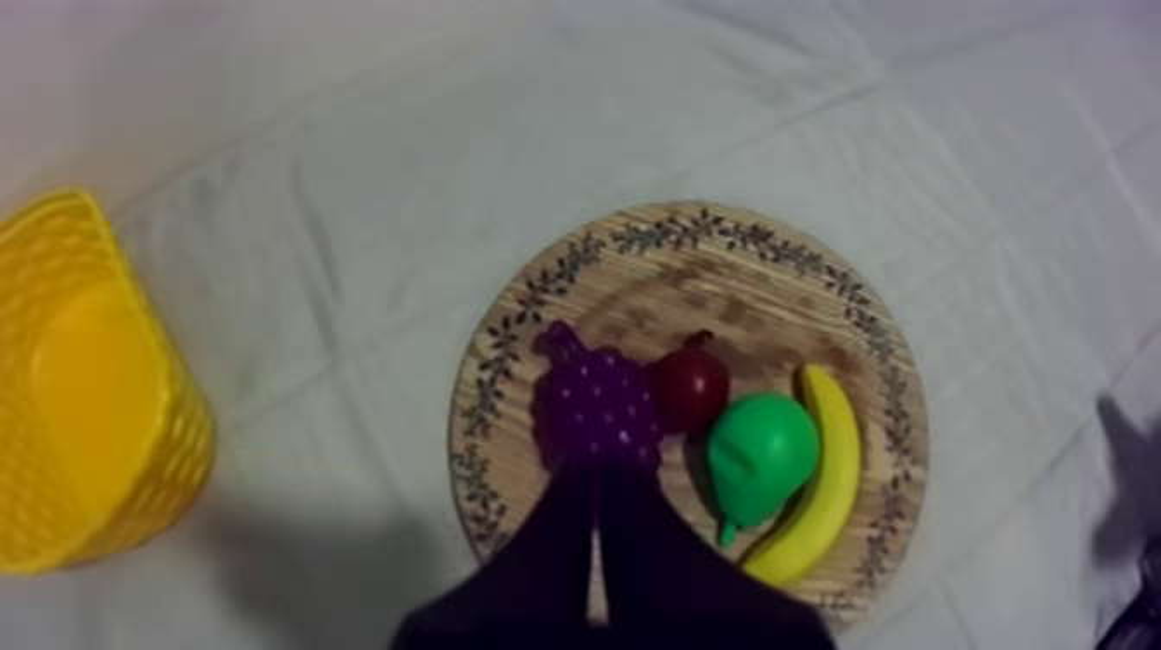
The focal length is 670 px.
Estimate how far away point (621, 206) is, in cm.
47.7
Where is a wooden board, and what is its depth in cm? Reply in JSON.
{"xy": [671, 270], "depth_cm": 45.7}
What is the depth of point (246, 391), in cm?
42.3
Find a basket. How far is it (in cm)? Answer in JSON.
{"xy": [106, 426], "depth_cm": 40.3}
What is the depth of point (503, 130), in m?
0.49
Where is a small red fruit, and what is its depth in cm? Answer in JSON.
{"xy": [686, 374], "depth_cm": 39.6}
